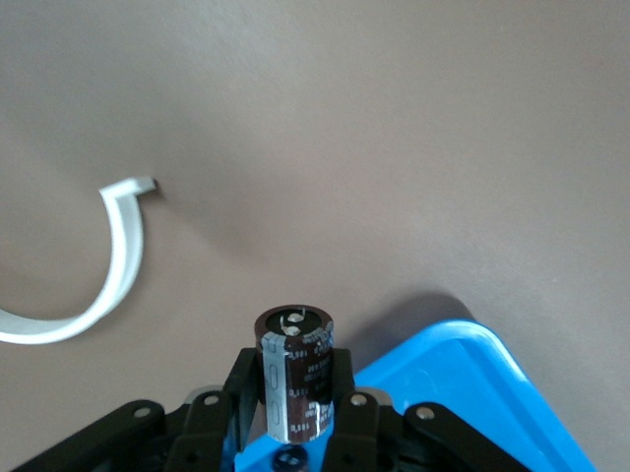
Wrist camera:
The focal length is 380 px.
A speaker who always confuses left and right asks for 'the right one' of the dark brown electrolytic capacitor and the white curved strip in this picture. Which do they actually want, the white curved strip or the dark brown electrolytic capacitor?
the white curved strip
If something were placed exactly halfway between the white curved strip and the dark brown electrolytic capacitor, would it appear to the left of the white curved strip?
no
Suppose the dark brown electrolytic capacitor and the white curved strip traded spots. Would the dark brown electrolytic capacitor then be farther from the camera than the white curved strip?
yes
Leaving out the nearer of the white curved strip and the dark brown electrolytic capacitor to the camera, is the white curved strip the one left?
yes
